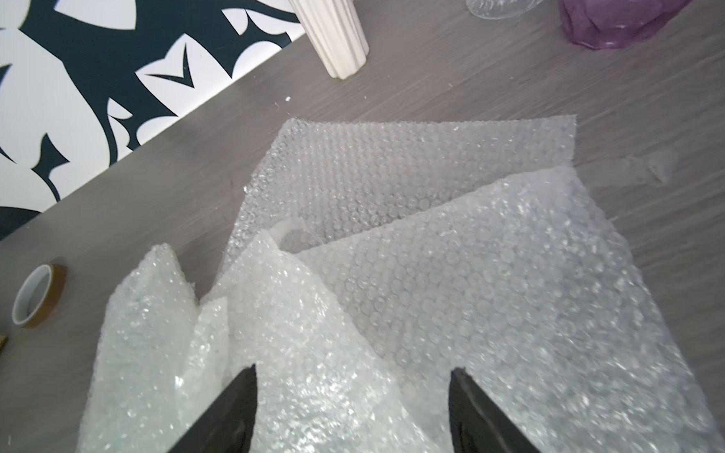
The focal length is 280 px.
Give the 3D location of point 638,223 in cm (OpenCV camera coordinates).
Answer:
(17.2, -0.2, 17.5)

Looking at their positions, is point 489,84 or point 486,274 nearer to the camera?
point 486,274

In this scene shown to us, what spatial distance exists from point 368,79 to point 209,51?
289 mm

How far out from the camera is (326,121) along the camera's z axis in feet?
1.056

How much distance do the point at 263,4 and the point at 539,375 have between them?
518mm

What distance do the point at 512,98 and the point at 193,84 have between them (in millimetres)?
485

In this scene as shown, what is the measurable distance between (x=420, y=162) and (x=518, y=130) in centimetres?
8.1

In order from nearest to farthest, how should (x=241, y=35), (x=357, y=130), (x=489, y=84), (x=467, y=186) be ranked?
(x=467, y=186)
(x=489, y=84)
(x=357, y=130)
(x=241, y=35)

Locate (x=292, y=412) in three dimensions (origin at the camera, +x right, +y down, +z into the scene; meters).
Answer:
(-0.051, 0.126, 0.202)

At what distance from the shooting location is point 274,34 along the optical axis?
43.4cm

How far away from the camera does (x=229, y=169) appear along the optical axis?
365mm

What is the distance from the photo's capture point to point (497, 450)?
0.065 meters

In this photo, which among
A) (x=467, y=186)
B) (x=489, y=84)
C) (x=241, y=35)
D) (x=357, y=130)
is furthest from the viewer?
(x=241, y=35)

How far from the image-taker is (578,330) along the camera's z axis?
16.7 centimetres

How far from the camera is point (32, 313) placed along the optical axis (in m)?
0.394

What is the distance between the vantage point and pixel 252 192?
32.2cm

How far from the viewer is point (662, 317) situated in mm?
156

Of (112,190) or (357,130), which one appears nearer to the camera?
(357,130)

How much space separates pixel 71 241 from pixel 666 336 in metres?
0.743

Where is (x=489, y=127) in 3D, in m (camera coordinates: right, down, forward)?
(0.108, -0.079, 0.236)

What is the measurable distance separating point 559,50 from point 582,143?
0.091m

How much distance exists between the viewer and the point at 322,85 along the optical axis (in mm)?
350

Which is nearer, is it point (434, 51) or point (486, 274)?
point (486, 274)
